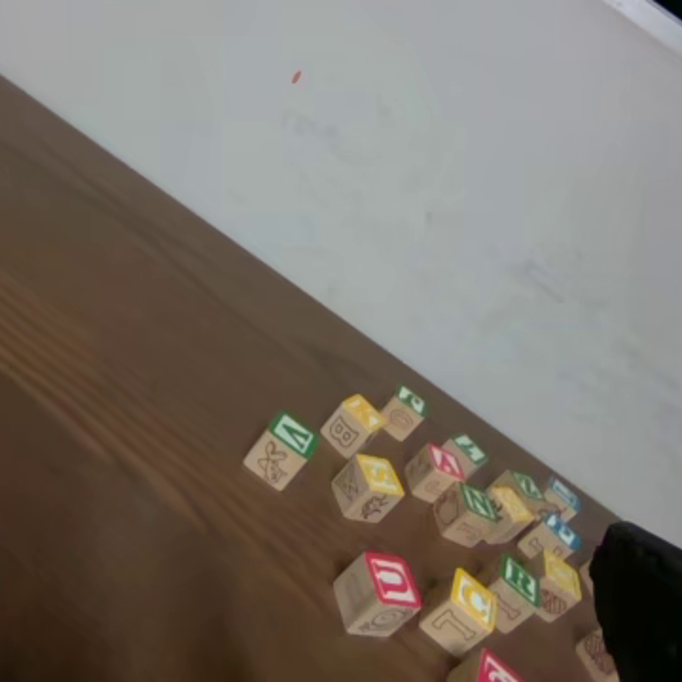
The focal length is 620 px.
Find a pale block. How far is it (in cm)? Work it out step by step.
Location: (377, 595)
Edge pixels: (363, 555), (390, 636)
Span in pixels = √((390 − 363)² + (636 − 555)²) = 85 px
Actual span ≈ 4.6 cm
Depth = focal length × actual span / span in pixels = 620 × 4.6 / 85 = 33.6 cm
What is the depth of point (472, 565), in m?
0.426
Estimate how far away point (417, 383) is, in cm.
61.7
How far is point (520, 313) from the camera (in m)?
0.589
